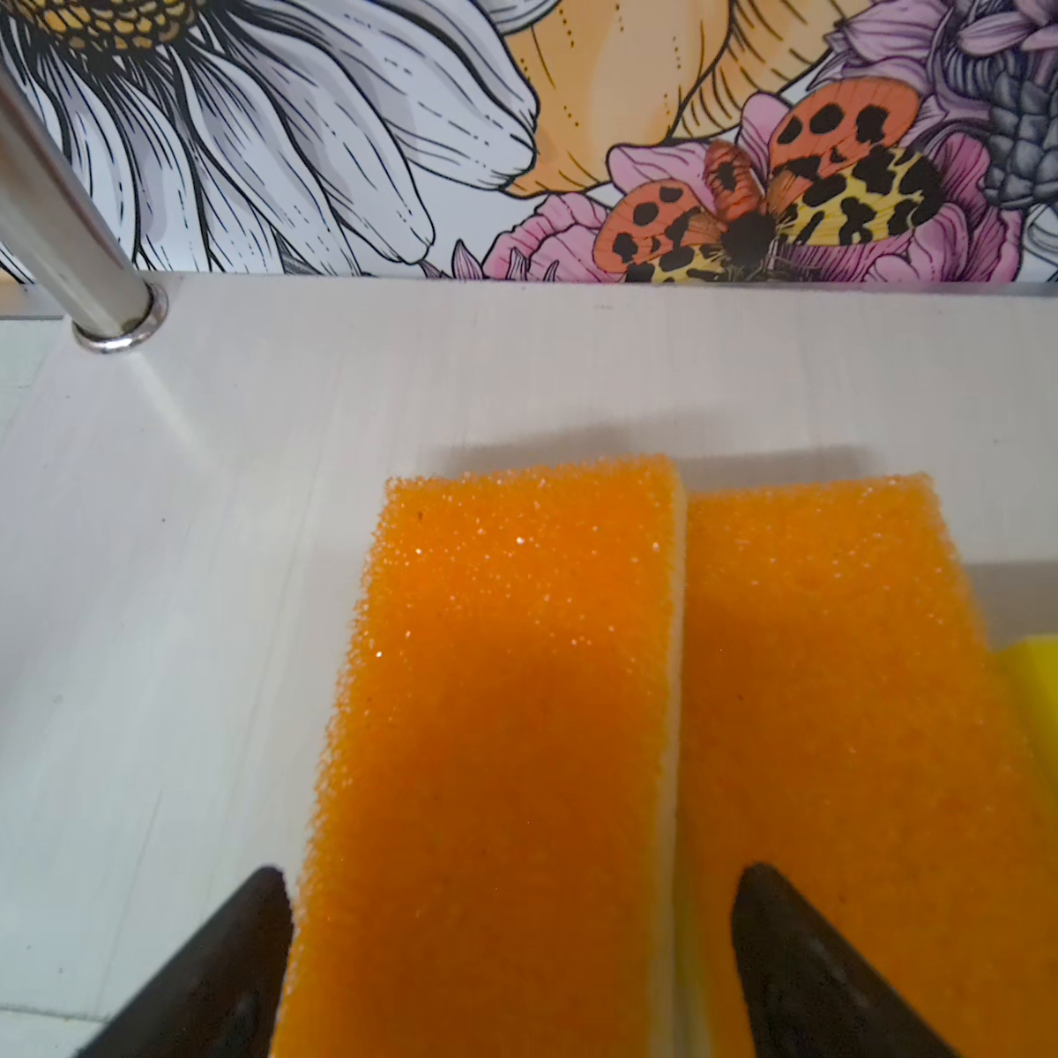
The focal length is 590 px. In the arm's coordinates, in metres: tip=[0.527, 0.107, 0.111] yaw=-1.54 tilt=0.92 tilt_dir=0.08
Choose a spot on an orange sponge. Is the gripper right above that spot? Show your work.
Orange sponge: at (487, 714)
Where the gripper would land: (526, 885)
Error right in the image ≈ -0.006 m
Error up in the image ≈ 0.028 m
Image right, in the arm's axes = (cos(yaw), sin(yaw)) = (cos(-1.54), sin(-1.54)) = (0.031, -1.000)
Image up, in the arm's axes = (-sin(yaw), cos(yaw)) = (1.000, 0.031)
Move = error right * image right + error up * image up = -0.006 * (0.031, -1.000) + 0.028 * (1.000, 0.031) = (0.028, 0.007) m
Goal = tip + move = (0.527, 0.107) + (0.028, 0.007) = (0.555, 0.114) m
Distance to move = sqrt(0.028^2 + 0.007^2) = 0.029 m
Lined up (within 0.02 m)? 0.029 >= 0.02, so no
